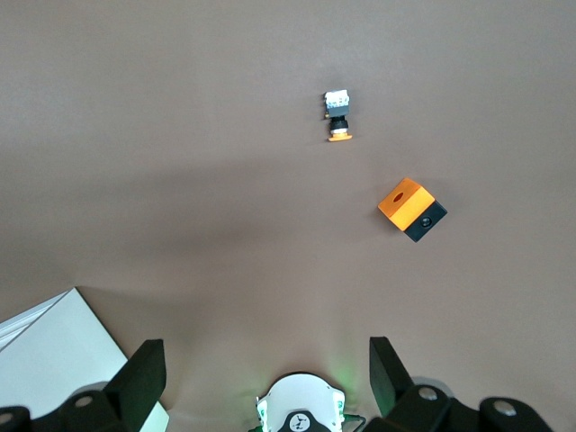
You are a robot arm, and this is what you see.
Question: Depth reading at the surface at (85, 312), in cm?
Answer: 64.3 cm.

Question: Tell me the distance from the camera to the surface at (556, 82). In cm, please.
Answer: 56.4 cm.

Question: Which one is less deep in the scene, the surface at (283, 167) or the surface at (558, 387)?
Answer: The surface at (283, 167).

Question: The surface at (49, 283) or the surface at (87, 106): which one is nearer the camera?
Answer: The surface at (87, 106).

